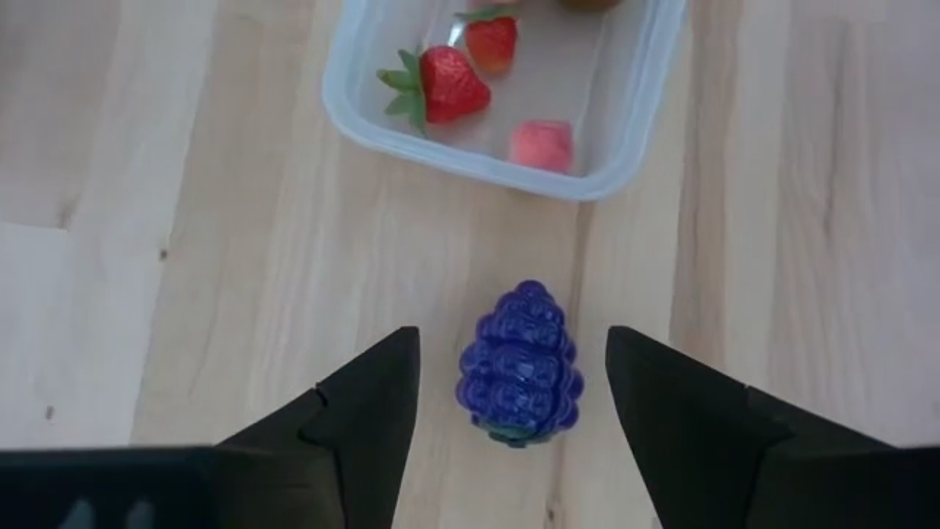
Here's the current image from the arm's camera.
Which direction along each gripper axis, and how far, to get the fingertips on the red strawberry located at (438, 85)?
2.6 centimetres to the left, then 6.0 centimetres up, then 12.3 centimetres forward
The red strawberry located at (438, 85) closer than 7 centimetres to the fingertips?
No
